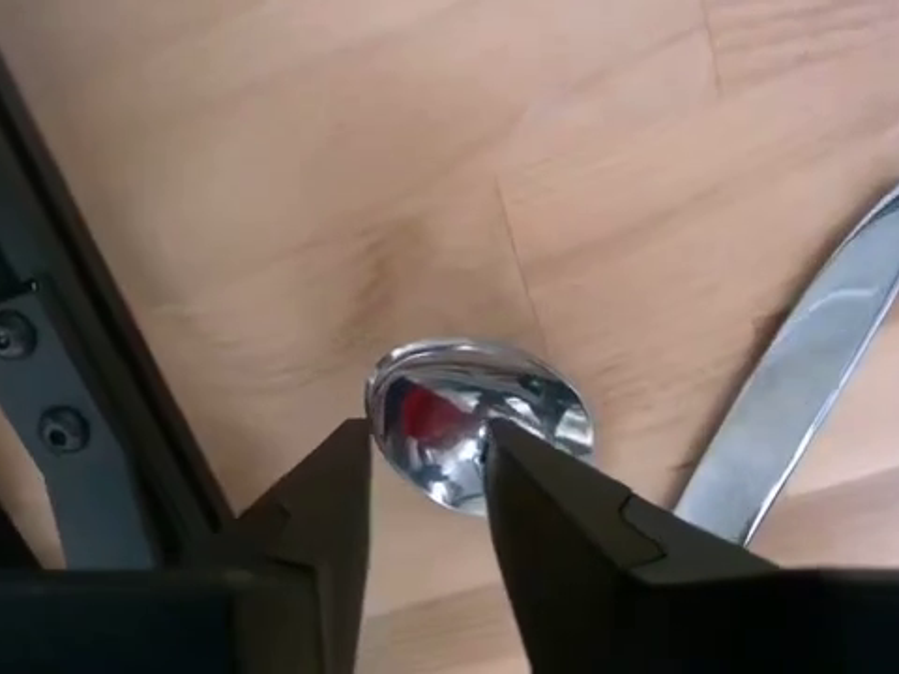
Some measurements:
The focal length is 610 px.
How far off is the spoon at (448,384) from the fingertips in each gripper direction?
0.007m right, 0.005m up, 0.016m forward.
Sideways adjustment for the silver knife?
0.084m right.
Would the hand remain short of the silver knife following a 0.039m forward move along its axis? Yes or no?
No.
